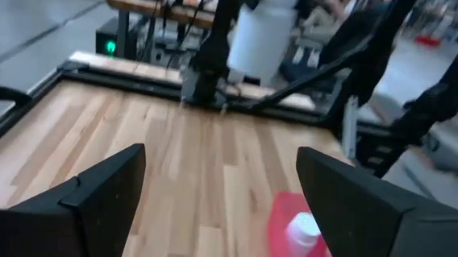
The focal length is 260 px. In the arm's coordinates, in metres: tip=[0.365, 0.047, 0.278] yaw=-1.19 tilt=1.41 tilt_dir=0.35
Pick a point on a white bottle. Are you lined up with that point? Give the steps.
White bottle: pixel (302, 231)
Spot straight below the gripper: below the picture
Gap right in the picture ≈ 0.164 m
Gap up in the picture ≈ 0.139 m
Picture right, in the arm's axes = (cos(yaw), sin(yaw)) = (cos(-1.19), sin(-1.19)) = (0.372, -0.928)
Picture up, in the arm's axes = (-sin(yaw), cos(yaw)) = (0.928, 0.372)
Move = gap right × picture right + gap up × picture up = 0.164 × (0.372, -0.928) + 0.139 × (0.928, 0.372) = (0.190, -0.100) m
Target = tip + move = (0.365, 0.047) + (0.190, -0.100) = (0.555, -0.053) m
Length of the move = √(0.190² + (-0.100)²) = 0.215 m
Lined up (within 0.02 m)? 0.215 ≥ 0.02, so no
